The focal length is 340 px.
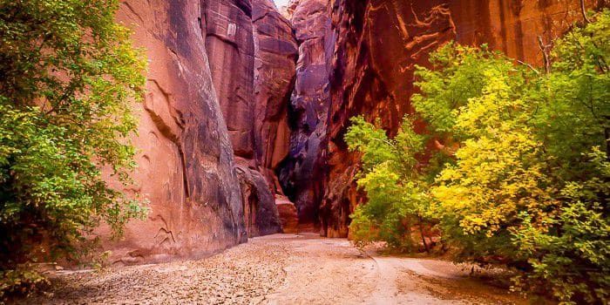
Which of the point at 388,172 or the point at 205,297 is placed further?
the point at 388,172

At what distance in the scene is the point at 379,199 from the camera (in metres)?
15.7

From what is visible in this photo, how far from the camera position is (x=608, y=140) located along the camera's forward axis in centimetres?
587

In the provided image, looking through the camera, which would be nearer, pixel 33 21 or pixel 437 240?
pixel 33 21

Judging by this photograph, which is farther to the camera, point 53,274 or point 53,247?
point 53,274

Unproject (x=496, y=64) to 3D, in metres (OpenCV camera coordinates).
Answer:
(6.57, -3.01, 11.74)

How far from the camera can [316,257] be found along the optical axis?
49.8 feet

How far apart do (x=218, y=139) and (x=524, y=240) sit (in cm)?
1702

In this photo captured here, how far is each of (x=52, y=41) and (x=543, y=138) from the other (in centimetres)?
987

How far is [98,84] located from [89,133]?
97 centimetres

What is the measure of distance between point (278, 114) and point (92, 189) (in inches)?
1975

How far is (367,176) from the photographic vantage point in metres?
15.2

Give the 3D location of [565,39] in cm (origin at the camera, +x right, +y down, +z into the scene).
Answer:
(575, -249, 754)

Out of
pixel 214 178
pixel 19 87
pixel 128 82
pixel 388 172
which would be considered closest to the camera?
pixel 19 87

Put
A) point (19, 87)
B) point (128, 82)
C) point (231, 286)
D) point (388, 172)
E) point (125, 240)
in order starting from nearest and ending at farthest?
1. point (19, 87)
2. point (128, 82)
3. point (231, 286)
4. point (125, 240)
5. point (388, 172)

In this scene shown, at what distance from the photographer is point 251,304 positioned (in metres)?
6.82

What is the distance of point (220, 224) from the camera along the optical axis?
60.9ft

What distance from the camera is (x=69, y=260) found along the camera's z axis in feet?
21.0

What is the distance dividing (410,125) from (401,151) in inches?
100

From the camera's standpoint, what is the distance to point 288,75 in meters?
56.2

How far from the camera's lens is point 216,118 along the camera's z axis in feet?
67.7

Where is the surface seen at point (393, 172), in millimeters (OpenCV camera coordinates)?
(3957, 916, 15297)

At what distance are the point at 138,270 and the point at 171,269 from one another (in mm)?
1075
